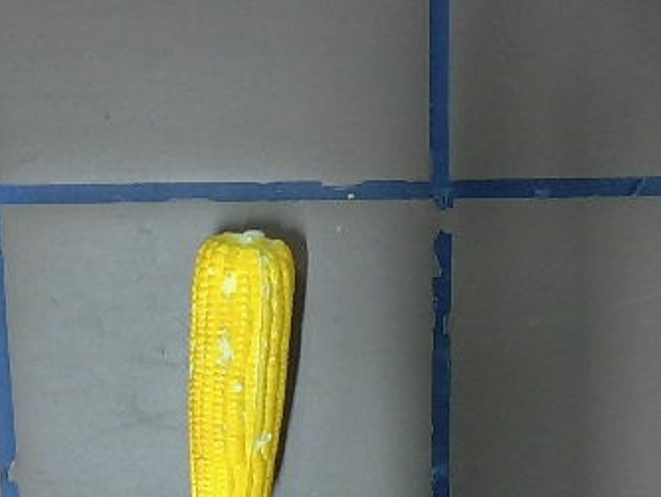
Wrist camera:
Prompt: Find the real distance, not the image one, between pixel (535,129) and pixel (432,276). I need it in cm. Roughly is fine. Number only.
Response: 9

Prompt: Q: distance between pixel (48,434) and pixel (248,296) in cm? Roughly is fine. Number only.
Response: 15

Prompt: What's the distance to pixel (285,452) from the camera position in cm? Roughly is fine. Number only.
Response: 51

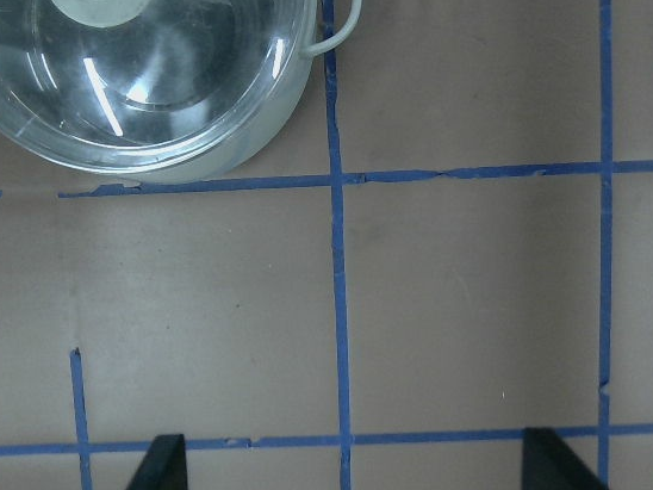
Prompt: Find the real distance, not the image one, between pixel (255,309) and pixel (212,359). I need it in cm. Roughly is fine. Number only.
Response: 6

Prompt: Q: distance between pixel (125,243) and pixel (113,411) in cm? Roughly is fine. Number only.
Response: 16

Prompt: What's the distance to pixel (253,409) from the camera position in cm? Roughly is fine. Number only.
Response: 51

